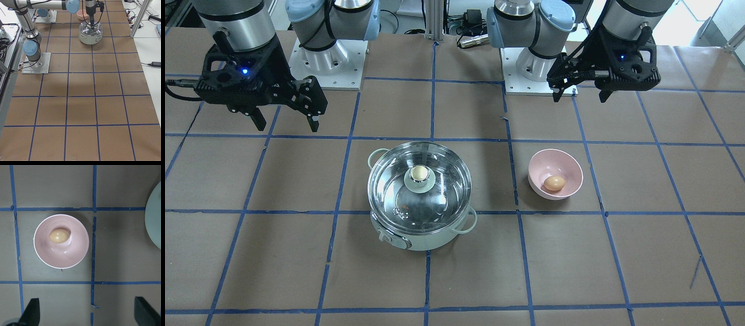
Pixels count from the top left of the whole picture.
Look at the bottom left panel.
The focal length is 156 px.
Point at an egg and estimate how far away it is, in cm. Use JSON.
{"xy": [59, 236], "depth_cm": 44.4}
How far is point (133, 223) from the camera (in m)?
0.47
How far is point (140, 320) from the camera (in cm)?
13.4
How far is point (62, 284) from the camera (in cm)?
51.8
